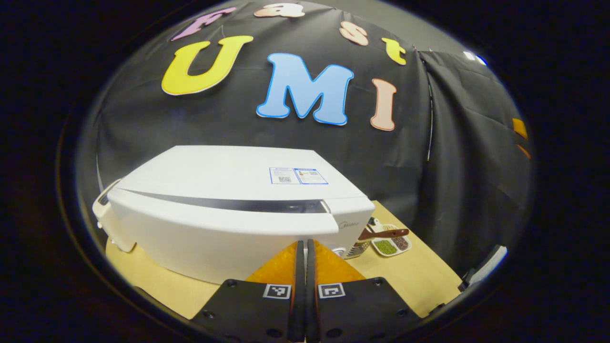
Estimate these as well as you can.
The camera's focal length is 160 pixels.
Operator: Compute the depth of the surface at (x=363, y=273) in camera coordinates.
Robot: Close to 12.7 inches.
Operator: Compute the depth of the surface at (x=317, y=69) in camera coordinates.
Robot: Close to 17.9 inches.
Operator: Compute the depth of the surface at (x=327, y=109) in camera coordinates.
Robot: Close to 21.0 inches.
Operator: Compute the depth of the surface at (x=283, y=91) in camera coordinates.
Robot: Close to 18.2 inches.
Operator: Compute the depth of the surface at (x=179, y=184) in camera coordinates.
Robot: Close to 6.3 inches.
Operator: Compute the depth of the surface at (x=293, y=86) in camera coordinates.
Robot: Close to 18.1 inches.
